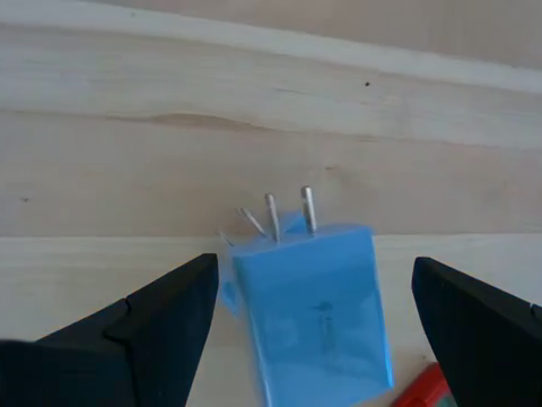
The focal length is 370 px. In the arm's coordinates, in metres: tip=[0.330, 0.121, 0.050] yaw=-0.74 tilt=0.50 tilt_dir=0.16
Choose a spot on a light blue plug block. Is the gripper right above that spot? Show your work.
Light blue plug block: at (316, 329)
Where the gripper would land: (311, 270)
Offset right in the image ≈ 0.002 m
Offset up in the image ≈ -0.018 m
Image right, in the arm's axes = (cos(yaw), sin(yaw)) = (cos(-0.74), sin(-0.74)) = (0.738, -0.674)
Image up, in the arm's axes = (-sin(yaw), cos(yaw)) = (0.674, 0.738)
Move = offset right · image right + offset up · image up = 0.002 · (0.738, -0.674) + (-0.018) · (0.674, 0.738) = (-0.011, -0.015) m
Goal = tip + move = (0.330, 0.121) + (-0.011, -0.015) = (0.319, 0.106) m
Length of the move = √((-0.011)² + (-0.015)²) = 0.019 m
Lined up (within 0.02 m)? 0.019 < 0.02, so yes
